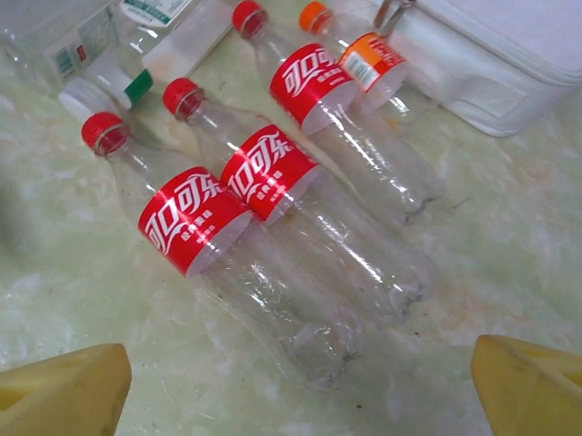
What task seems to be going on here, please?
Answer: Picking up or sorting empty bottles
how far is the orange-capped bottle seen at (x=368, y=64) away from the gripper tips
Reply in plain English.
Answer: Distance from the fingertips to the orange-capped bottle seen at (x=368, y=64): 27.6 cm.
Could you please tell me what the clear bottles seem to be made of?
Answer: Clear plastic
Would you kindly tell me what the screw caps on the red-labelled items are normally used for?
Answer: They are normally used to seal the opening so that the drink doesn't spill.
